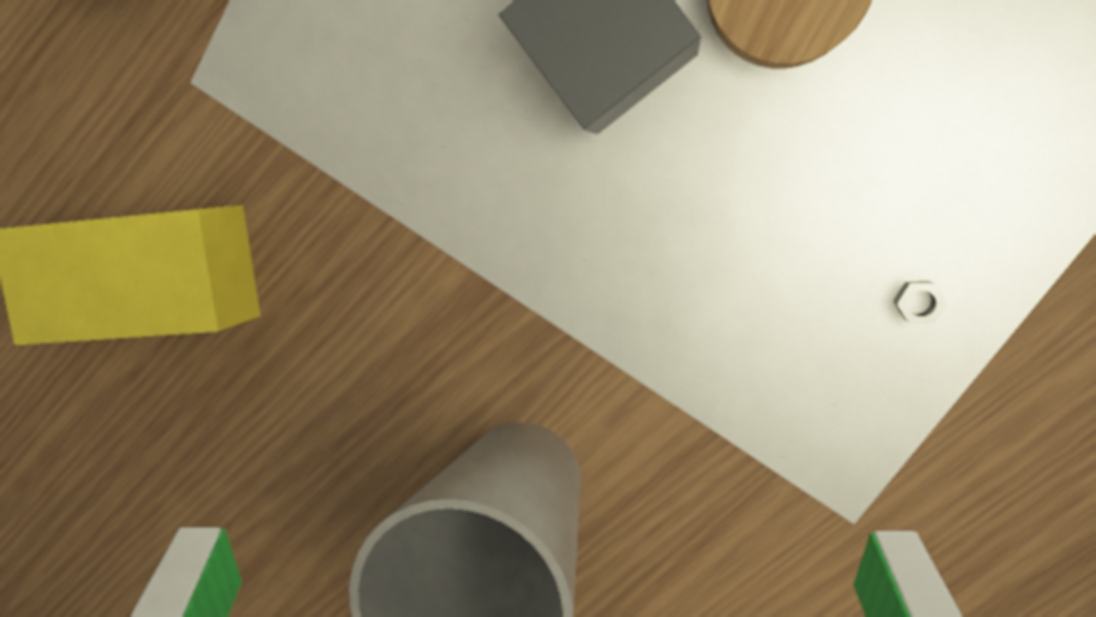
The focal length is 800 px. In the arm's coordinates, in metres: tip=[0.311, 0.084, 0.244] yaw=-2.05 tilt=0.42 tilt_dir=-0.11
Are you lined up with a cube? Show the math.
Cube: pixel (603, 50)
Going straight down, the gripper lands at: (637, 291)
Gap right in the picture ≈ -0.012 m
Gap up in the picture ≈ 0.093 m
Picture right, in the arm's axes = (cos(yaw), sin(yaw)) = (cos(-2.05), sin(-2.05)) = (-0.461, -0.887)
Picture up, in the arm's axes = (-sin(yaw), cos(yaw)) = (0.887, -0.461)
Move = gap right × picture right + gap up × picture up = -0.012 × (-0.461, -0.887) + 0.093 × (0.887, -0.461) = (0.088, -0.032) m
Goal = tip + move = (0.311, 0.084) + (0.088, -0.032) = (0.399, 0.052) m
Distance to move = √(0.088² + (-0.032)²) = 0.094 m
Lined up (within 0.02 m)? 0.094 ≥ 0.02, so no
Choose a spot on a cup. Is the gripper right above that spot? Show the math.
Cup: pixel (476, 545)
Going straight down, the gripper lands at: (637, 291)
Gap right in the picture ≈ -0.065 m
Gap up in the picture ≈ -0.108 m
Picture right, in the arm's axes = (cos(yaw), sin(yaw)) = (cos(-2.05), sin(-2.05)) = (-0.461, -0.887)
Picture up, in the arm's axes = (-sin(yaw), cos(yaw)) = (0.887, -0.461)
Move = gap right × picture right + gap up × picture up = -0.065 × (-0.461, -0.887) + (-0.108) × (0.887, -0.461) = (-0.066, 0.107) m
Goal = tip + move = (0.311, 0.084) + (-0.066, 0.107) = (0.245, 0.191) m
Distance to move = √((-0.066)² + 0.107²) = 0.126 m
Lined up (within 0.02 m)? 0.126 ≥ 0.02, so no
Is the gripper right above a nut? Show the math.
Nut: pixel (927, 314)
Going straight down, the gripper lands at: (637, 291)
Gap right in the picture ≈ 0.115 m
Gap up in the picture ≈ -0.004 m
Picture right, in the arm's axes = (cos(yaw), sin(yaw)) = (cos(-2.05), sin(-2.05)) = (-0.461, -0.887)
Picture up, in the arm's axes = (-sin(yaw), cos(yaw)) = (0.887, -0.461)
Move = gap right × picture right + gap up × picture up = 0.115 × (-0.461, -0.887) + (-0.004) × (0.887, -0.461) = (-0.057, -0.100) m
Goal = tip + move = (0.311, 0.084) + (-0.057, -0.100) = (0.254, -0.016) m
Distance to move = √((-0.057)² + (-0.100)²) = 0.115 m
Lined up (within 0.02 m)? 0.115 ≥ 0.02, so no
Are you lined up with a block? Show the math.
Block: pixel (129, 276)
Going straight down, the gripper lands at: (637, 291)
Gap right in the picture ≈ -0.214 m
Gap up in the picture ≈ 0.005 m
Picture right, in the arm's axes = (cos(yaw), sin(yaw)) = (cos(-2.05), sin(-2.05)) = (-0.461, -0.887)
Picture up, in the arm's axes = (-sin(yaw), cos(yaw)) = (0.887, -0.461)
Move = gap right × picture right + gap up × picture up = -0.214 × (-0.461, -0.887) + 0.005 × (0.887, -0.461) = (0.103, 0.188) m
Goal = tip + move = (0.311, 0.084) + (0.103, 0.188) = (0.414, 0.272) m
Distance to move = √(0.103² + 0.188²) = 0.214 m
Lined up (within 0.02 m)? 0.214 ≥ 0.02, so no
